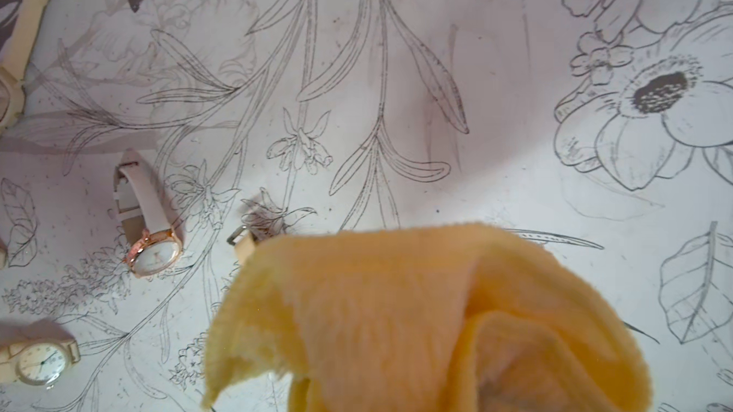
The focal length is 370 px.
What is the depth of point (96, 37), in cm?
23.0
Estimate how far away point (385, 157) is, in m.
0.205
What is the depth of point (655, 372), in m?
0.194
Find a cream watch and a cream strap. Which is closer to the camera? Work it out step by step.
Cream watch: pixel (34, 362), depth ≈ 26.8 cm
Cream strap: pixel (132, 171), depth ≈ 22.8 cm
Depths: 22.8 < 26.8
Answer: cream strap
